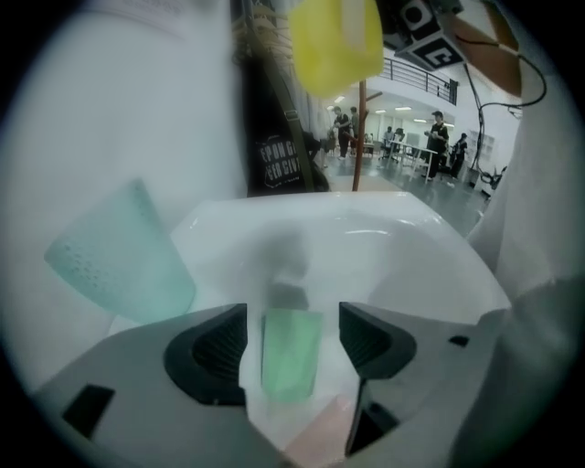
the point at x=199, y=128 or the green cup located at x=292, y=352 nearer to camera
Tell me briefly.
It's the green cup located at x=292, y=352.
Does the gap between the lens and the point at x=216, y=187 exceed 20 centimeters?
yes
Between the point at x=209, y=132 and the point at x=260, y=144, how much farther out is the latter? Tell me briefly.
Looks like 8.2 centimeters.
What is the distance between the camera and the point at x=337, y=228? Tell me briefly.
17.3 centimeters, roughly.
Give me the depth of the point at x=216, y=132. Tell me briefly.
About 24.7 centimeters from the camera.
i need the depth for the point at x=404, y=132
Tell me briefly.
That's 250.2 centimeters.
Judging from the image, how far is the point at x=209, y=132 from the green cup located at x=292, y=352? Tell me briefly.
That's roughly 40.0 centimeters.
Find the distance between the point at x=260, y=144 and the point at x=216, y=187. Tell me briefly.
Around 15.7 centimeters.
